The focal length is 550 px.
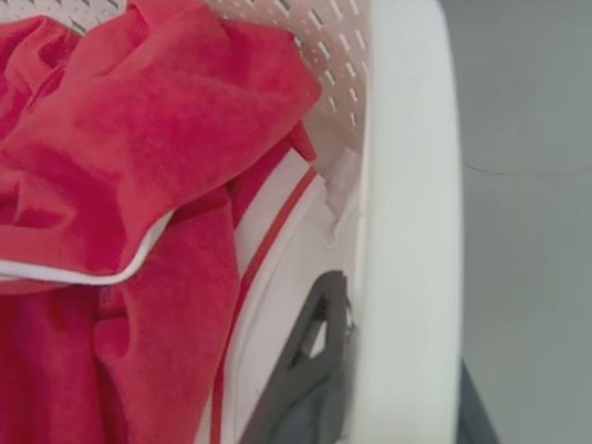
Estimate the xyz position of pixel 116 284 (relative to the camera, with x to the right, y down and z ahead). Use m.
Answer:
(-0.046, 0.016, 0.148)

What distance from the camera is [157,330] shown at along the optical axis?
149mm

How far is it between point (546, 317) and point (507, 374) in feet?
0.082

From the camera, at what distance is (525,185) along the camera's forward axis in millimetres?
195

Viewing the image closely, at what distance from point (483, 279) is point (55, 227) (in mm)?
141

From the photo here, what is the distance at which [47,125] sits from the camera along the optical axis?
0.460 feet

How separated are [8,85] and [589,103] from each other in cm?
21.7

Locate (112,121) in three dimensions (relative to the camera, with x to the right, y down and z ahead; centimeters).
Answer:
(-4.5, -2.5, 13.8)

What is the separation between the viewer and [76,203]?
14.1 cm

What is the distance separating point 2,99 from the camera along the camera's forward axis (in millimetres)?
208

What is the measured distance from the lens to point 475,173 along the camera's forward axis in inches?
7.89

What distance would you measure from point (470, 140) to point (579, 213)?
0.158 feet

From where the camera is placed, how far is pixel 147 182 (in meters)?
0.138

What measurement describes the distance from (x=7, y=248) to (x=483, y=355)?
0.503 ft

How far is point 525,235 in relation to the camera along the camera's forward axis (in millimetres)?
193

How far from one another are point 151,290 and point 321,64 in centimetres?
8.0

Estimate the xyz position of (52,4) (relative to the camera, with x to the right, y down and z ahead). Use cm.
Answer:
(-8.3, -7.4, 18.9)

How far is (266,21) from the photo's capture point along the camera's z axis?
15.7cm
